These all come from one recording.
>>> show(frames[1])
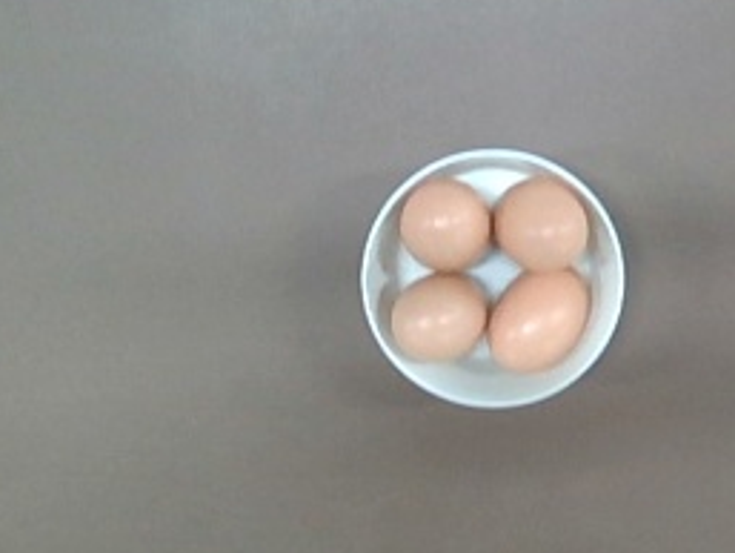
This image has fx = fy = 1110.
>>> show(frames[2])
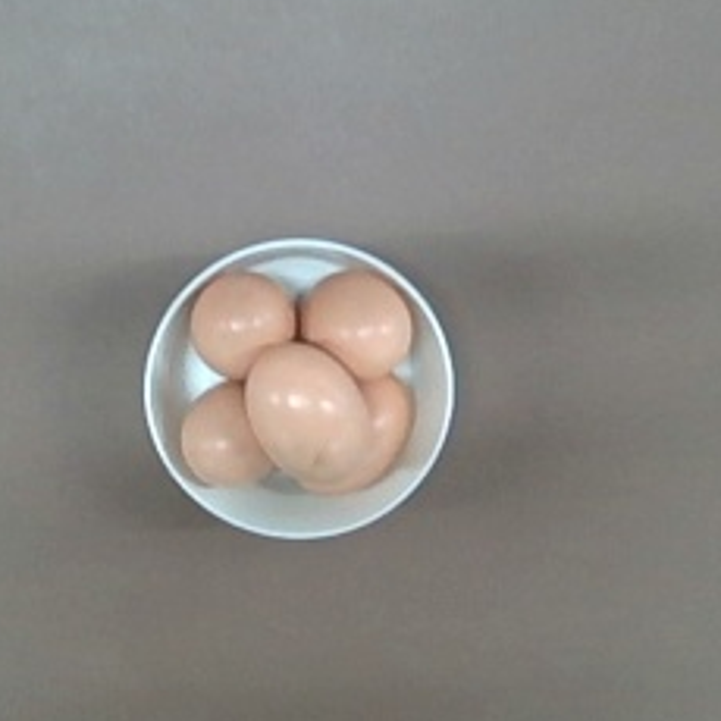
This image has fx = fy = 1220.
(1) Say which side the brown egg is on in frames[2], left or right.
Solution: left
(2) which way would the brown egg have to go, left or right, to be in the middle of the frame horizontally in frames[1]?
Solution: left
